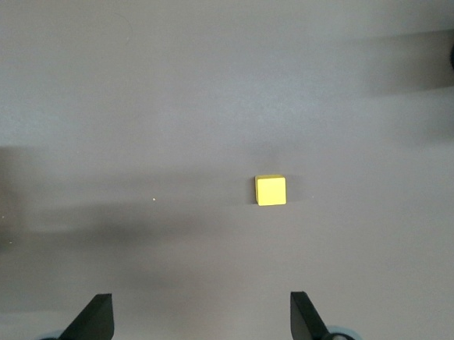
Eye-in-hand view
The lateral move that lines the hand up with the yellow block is 10 cm to the right.
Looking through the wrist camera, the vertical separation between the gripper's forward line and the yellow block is 2 cm up.
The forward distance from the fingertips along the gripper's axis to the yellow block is 38 cm.
